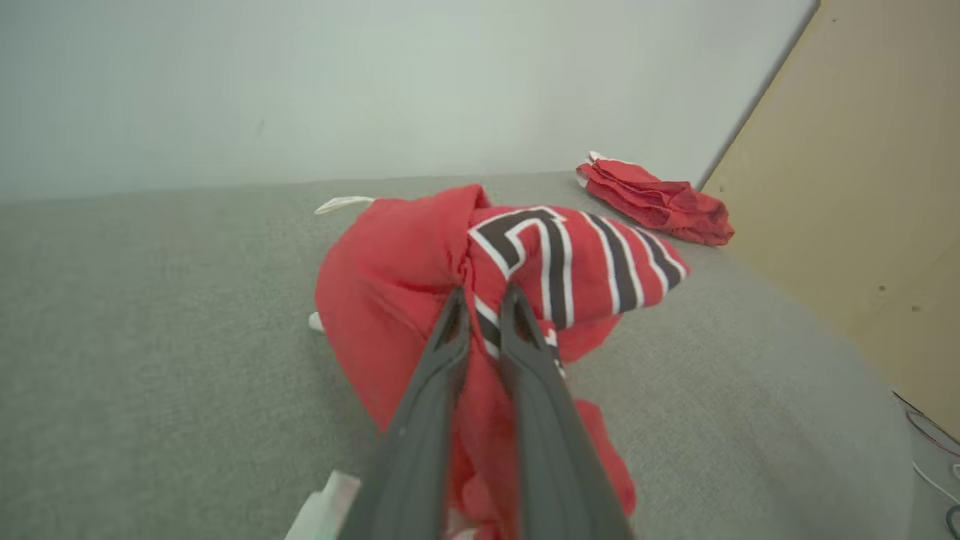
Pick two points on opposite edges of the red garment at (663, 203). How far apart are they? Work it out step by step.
Actual span ≈ 20.6 cm
Opposite edges: (578, 173), (731, 227)
Apparent span = √((731 - 578)² + (227 - 173)²) = 162 px
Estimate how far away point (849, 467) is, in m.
0.249
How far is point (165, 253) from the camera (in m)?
0.198
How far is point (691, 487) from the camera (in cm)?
19.8
